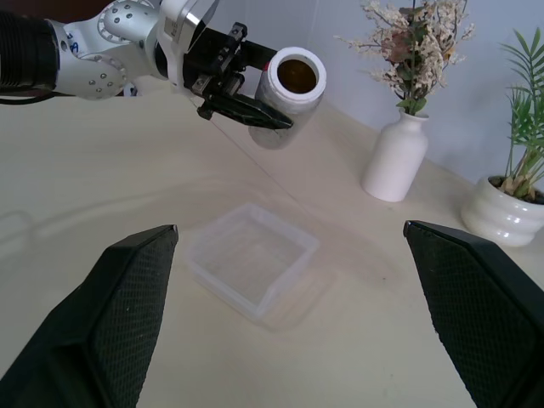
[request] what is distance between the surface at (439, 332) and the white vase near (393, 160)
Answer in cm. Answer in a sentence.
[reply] The real-world distance between the surface at (439, 332) and the white vase near (393, 160) is approximately 48.7 centimetres.
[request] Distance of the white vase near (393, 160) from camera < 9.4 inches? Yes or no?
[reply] No.
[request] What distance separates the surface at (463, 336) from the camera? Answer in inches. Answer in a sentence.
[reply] From the lens, the surface at (463, 336) is about 2.9 inches away.
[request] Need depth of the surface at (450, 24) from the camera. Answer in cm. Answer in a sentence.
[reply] The range from the camera to the surface at (450, 24) is 39.2 centimetres.
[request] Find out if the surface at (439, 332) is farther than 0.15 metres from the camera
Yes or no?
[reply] No.
